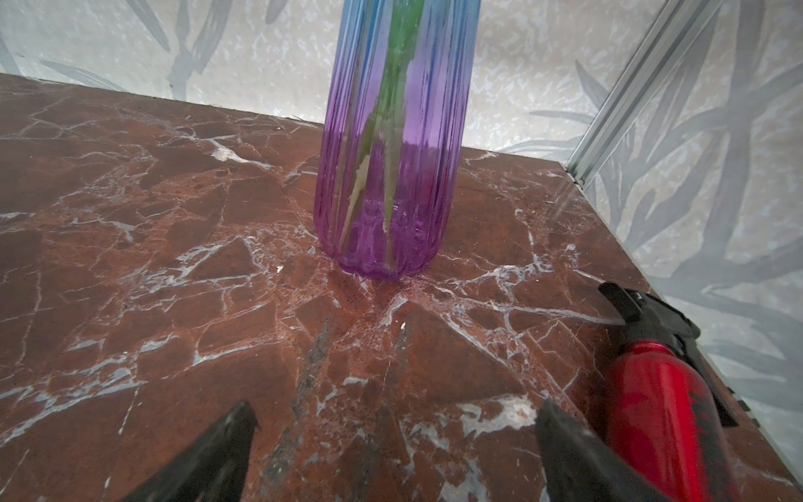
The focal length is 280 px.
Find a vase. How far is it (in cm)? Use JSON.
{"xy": [405, 42], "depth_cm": 13.2}
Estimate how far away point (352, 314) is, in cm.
20.2
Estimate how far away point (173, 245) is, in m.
0.216
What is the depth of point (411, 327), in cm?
20.2
